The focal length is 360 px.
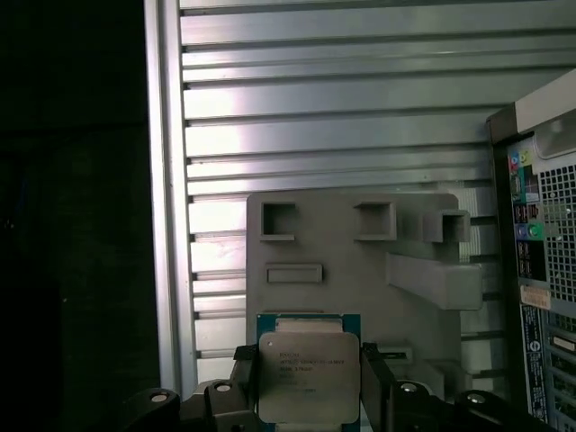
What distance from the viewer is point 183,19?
1.236 ft

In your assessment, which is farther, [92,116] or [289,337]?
[92,116]

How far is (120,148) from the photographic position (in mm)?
1204

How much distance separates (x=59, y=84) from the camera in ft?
3.953

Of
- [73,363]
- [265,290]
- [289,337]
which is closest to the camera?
[289,337]

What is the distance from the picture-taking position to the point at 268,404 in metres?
0.149

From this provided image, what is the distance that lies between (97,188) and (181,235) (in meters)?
0.994

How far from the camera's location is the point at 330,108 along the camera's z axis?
0.375 metres

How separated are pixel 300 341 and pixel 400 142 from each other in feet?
0.931

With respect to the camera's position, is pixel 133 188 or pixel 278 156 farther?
pixel 133 188

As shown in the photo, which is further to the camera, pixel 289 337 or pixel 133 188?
pixel 133 188

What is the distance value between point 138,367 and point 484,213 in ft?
3.853

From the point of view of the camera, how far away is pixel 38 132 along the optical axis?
1198 mm

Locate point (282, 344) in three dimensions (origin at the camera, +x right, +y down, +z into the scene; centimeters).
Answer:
(-0.2, 5.2, 15.0)

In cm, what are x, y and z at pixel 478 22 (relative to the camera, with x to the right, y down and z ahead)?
(20.7, -21.3, 38.1)

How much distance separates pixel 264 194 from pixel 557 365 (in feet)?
1.066

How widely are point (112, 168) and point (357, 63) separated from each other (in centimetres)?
105.8

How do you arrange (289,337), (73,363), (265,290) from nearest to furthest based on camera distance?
1. (289,337)
2. (265,290)
3. (73,363)

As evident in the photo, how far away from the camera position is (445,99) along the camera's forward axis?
376 millimetres

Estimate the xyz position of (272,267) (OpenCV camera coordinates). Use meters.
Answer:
(-0.014, 0.047, 0.349)

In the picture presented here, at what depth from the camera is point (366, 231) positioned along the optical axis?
0.364 m

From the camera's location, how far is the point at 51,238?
1.193 metres

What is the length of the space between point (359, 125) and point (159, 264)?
0.826 ft
